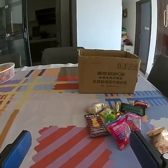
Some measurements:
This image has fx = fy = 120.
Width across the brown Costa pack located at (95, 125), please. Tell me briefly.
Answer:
Best guess: 4.5 cm.
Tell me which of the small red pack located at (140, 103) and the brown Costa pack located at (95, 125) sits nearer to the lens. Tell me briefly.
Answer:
The brown Costa pack, by the look of it.
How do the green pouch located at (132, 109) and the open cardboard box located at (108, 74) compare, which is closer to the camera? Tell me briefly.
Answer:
The green pouch, it seems.
